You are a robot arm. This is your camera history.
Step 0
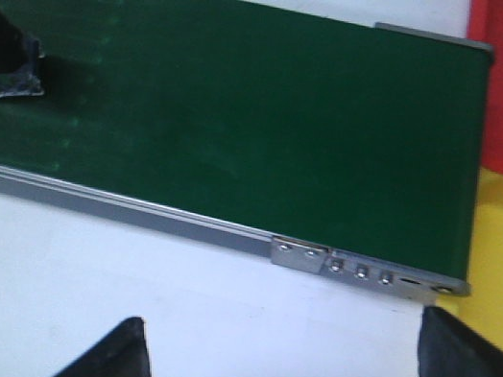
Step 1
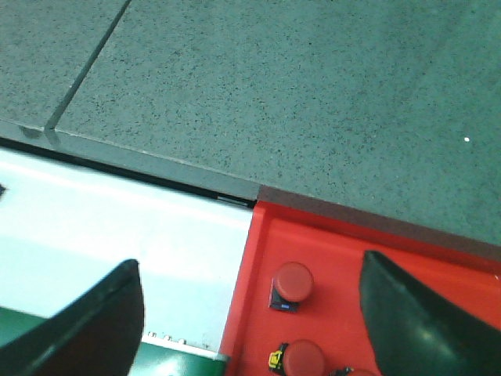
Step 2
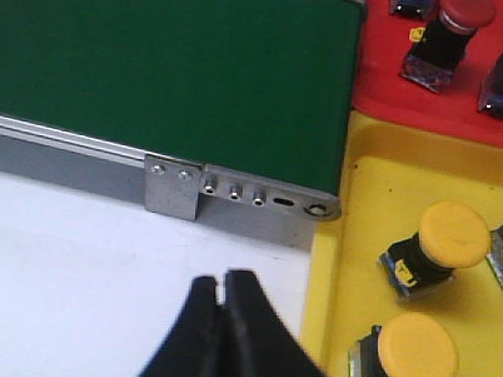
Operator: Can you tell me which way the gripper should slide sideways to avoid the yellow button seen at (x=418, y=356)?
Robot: left
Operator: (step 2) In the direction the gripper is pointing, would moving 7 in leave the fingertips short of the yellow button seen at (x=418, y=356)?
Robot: no
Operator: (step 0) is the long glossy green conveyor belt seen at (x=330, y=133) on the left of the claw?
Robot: no
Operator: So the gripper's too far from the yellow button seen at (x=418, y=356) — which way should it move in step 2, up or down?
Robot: down
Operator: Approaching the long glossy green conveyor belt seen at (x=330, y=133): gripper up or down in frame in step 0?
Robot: up
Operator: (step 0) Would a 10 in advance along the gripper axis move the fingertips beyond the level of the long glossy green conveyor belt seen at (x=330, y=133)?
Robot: yes
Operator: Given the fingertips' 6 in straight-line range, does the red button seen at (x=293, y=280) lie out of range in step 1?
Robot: yes
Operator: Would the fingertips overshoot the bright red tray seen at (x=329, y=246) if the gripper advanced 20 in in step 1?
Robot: yes
